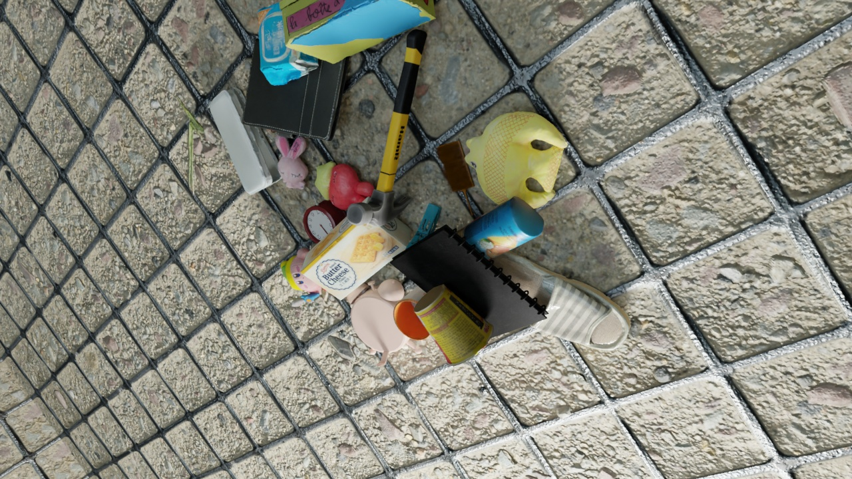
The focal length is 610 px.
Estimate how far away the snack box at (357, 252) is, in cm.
115.2
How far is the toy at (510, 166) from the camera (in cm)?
95.5
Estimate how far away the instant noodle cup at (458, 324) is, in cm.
102.7
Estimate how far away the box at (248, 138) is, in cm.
123.1
